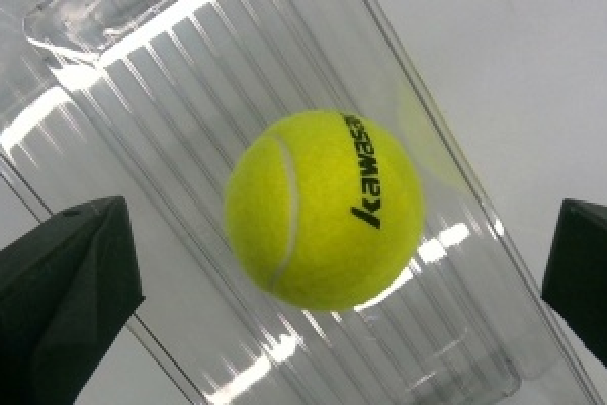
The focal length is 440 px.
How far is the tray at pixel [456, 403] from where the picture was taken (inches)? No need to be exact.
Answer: 8
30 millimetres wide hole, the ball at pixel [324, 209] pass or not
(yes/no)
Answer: No
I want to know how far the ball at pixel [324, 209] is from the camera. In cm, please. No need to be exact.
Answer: 12
